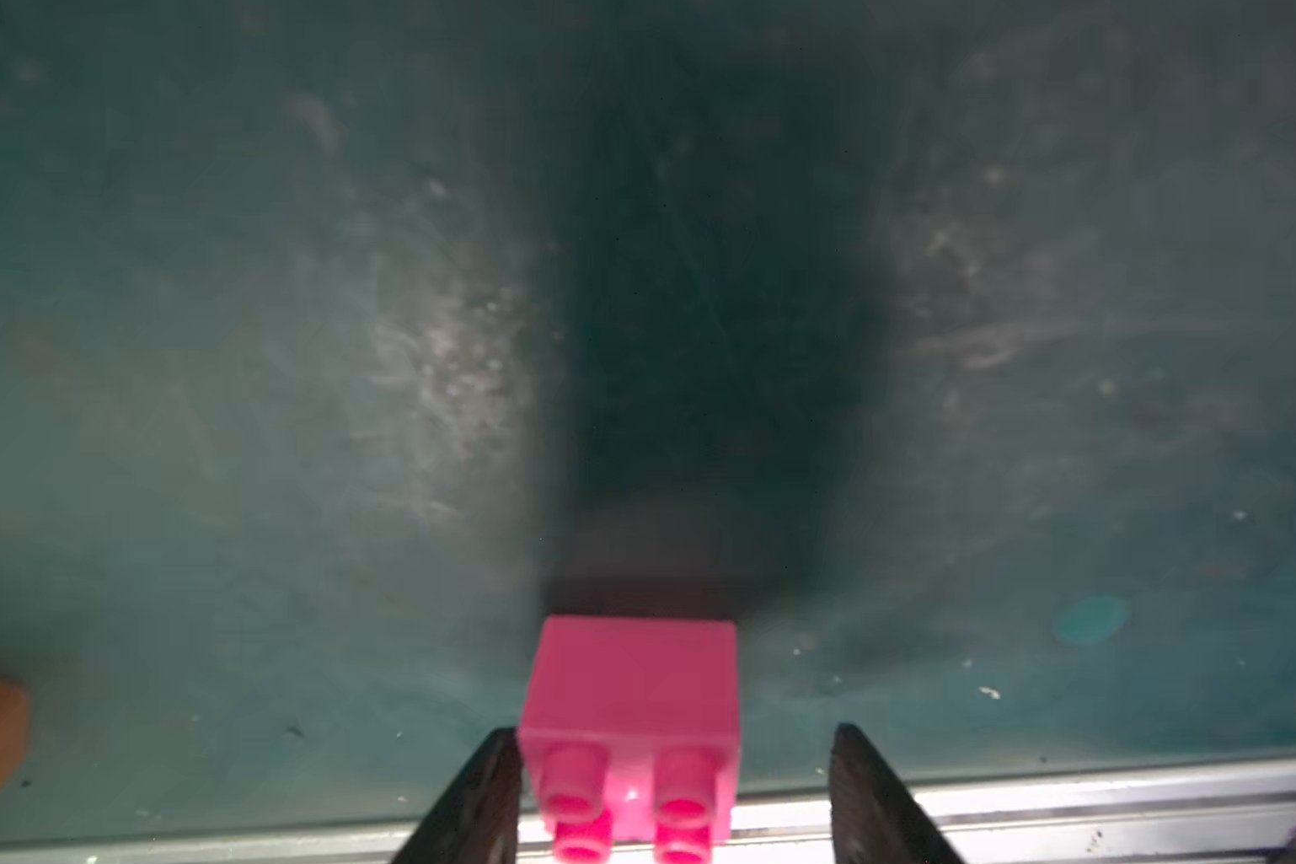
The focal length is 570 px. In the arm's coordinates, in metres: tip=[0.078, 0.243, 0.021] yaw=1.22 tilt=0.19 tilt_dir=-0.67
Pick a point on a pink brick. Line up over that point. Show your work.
Pink brick: at (631, 696)
Spot straight below the gripper: (663, 764)
Error right in the picture ≈ -0.005 m
Error up in the picture ≈ 0.019 m
Picture right, in the arm's axes = (cos(yaw), sin(yaw)) = (cos(1.22), sin(1.22)) = (0.344, 0.939)
Picture up, in the arm's axes = (-sin(yaw), cos(yaw)) = (-0.939, 0.344)
Move = error right · picture right + error up · picture up = -0.005 · (0.344, 0.939) + 0.019 · (-0.939, 0.344) = (-0.020, 0.002) m
Target = tip + move = (0.078, 0.243) + (-0.020, 0.002) = (0.058, 0.245) m
Length of the move = √((-0.020)² + 0.002²) = 0.02010 m
Lined up already (within 0.02 m)? 0.02010 ≥ 0.02, so no
